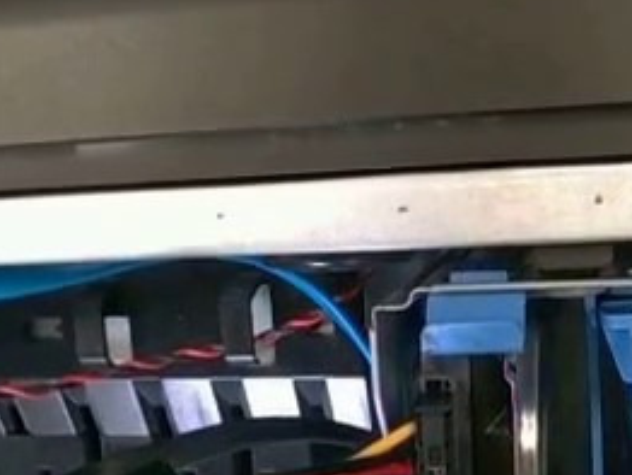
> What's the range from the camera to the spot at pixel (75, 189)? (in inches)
6.2 inches
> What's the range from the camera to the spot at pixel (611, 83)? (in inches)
5.2 inches
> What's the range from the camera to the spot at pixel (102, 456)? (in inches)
9.8 inches
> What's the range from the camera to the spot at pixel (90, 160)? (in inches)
6.1 inches
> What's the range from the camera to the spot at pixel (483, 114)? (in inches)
5.4 inches
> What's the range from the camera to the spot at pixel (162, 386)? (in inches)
9.2 inches
